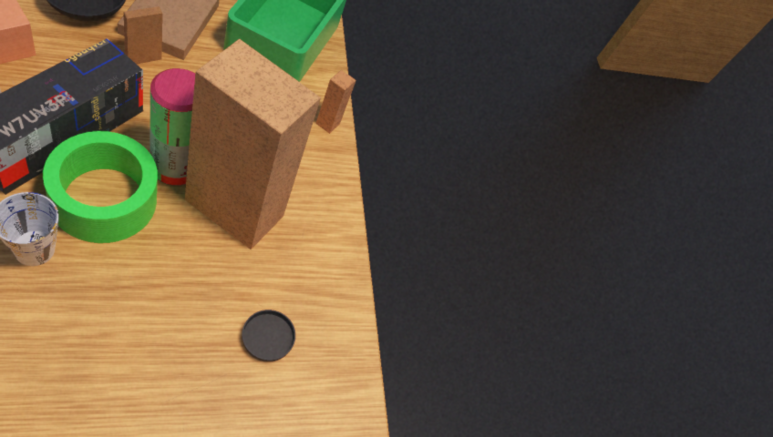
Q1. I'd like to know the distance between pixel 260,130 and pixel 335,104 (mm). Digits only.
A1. 234

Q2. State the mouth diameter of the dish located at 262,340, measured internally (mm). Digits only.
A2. 50

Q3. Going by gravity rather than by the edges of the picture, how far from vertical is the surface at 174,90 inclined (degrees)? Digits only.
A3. 90

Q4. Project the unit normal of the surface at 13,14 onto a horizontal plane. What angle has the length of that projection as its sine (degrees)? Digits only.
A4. 0

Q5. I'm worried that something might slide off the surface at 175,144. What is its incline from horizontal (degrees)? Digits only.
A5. 90

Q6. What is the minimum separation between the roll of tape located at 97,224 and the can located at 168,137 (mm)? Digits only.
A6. 5

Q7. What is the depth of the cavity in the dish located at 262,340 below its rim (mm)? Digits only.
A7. 8

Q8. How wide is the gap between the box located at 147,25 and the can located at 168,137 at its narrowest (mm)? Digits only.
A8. 124

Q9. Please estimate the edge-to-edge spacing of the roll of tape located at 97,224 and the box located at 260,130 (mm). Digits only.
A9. 28

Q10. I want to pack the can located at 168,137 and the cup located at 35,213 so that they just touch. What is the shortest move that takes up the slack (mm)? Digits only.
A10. 113

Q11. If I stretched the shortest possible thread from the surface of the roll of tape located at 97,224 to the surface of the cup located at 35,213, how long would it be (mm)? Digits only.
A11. 7

